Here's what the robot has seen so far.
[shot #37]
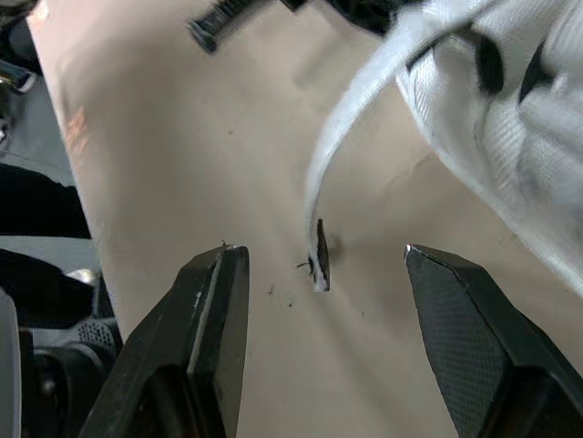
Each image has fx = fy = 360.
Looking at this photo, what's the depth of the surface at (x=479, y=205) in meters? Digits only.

0.122

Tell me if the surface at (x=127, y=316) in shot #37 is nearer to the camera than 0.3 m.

Yes.

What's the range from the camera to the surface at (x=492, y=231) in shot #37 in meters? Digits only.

0.118

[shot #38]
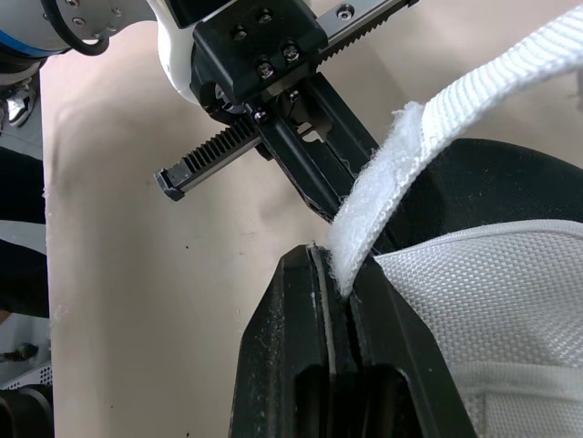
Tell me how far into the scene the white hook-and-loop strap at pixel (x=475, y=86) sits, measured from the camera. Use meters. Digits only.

0.069

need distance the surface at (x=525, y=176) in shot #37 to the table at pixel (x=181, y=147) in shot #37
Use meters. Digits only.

0.161

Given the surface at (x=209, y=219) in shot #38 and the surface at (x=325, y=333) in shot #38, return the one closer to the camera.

surface at (x=325, y=333) in shot #38

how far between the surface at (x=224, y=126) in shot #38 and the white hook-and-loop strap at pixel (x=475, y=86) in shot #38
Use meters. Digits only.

0.164

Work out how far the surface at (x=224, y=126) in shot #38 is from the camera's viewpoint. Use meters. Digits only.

0.211

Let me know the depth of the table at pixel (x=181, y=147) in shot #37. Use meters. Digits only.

0.195

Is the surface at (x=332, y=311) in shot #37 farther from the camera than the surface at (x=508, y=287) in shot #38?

Yes.

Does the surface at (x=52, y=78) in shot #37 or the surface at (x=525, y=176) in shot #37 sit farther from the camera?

surface at (x=52, y=78) in shot #37

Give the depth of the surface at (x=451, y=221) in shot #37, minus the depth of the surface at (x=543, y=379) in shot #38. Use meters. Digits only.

0.050

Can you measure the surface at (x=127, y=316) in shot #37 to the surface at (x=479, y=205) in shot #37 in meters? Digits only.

0.162

